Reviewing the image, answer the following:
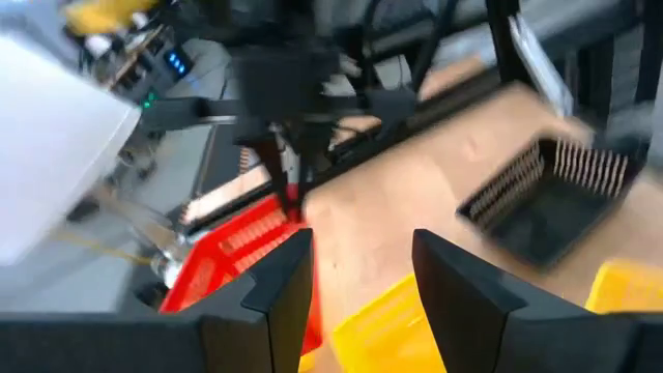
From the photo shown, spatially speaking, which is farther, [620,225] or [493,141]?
[493,141]

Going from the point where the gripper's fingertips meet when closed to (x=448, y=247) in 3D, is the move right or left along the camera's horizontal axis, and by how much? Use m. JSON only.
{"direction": "right", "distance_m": 0.020}

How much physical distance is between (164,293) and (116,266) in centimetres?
240.4

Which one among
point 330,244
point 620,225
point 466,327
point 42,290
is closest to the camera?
point 466,327

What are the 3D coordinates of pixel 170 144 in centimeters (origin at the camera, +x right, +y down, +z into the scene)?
(-196.9, -54.2, 401.6)

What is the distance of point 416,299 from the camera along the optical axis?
0.374m

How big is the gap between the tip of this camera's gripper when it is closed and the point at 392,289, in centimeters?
27.0

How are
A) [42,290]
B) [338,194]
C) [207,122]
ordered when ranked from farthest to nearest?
[42,290], [338,194], [207,122]

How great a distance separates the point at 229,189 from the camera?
2.565ft

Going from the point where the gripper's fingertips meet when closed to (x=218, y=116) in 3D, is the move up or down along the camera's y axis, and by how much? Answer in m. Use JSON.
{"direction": "up", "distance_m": 0.071}

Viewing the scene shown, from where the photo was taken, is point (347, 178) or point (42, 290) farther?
point (42, 290)

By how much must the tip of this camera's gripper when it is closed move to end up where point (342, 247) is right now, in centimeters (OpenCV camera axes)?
(0.2, 6.8, 40.1)

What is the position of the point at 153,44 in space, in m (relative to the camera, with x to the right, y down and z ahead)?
(-2.726, -2.199, 5.027)

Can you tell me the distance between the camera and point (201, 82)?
490.9 centimetres

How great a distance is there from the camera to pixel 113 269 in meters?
2.548

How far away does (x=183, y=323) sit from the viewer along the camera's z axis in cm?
3.5

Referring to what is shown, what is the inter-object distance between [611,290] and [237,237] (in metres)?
0.333

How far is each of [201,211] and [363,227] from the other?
43.8 centimetres

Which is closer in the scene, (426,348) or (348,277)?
(426,348)

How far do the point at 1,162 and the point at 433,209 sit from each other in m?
0.510

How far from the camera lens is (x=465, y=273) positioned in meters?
0.074

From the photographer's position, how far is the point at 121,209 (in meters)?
0.510

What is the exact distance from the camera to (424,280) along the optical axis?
0.320ft

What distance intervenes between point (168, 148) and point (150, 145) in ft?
1.112

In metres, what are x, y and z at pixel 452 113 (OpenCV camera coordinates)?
(0.205, -0.133, 0.583)

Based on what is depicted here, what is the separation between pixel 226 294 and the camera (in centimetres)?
6.6

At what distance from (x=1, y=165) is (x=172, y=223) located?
242 mm
